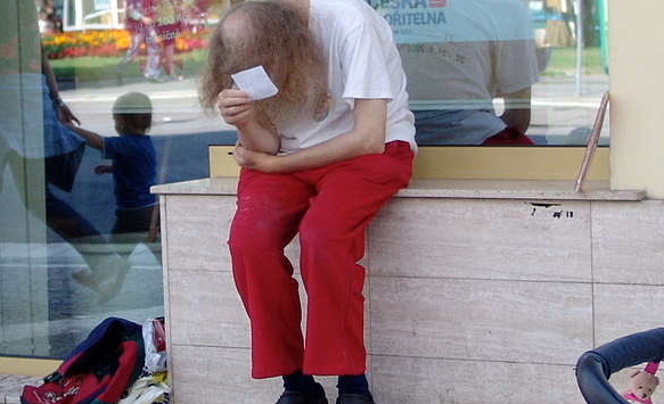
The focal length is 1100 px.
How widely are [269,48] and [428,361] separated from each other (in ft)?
4.12

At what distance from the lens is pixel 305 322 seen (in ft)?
13.3

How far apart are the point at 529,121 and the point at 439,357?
1.10 m

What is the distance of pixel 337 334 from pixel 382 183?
540 millimetres

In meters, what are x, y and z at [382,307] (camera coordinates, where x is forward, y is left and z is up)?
(4.00, -0.18, -0.38)

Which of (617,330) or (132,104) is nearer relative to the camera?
(617,330)

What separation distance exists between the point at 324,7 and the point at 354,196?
688 millimetres

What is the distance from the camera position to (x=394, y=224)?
3943 millimetres

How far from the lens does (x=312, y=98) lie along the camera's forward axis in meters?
3.79

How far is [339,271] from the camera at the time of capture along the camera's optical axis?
3624 millimetres

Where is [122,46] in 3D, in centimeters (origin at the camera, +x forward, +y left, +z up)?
(494, 95, 71)

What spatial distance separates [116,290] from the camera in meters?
5.13

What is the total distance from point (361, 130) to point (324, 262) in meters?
0.48

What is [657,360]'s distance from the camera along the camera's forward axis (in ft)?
7.65

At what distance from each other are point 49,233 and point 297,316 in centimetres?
185

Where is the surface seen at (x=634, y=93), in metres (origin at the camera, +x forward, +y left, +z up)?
(3.72, -1.01, 0.36)

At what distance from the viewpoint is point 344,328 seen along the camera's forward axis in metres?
3.66

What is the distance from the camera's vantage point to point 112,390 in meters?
4.15

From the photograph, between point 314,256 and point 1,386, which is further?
point 1,386

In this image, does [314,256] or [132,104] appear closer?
[314,256]

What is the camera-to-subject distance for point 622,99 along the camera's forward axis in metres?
3.74
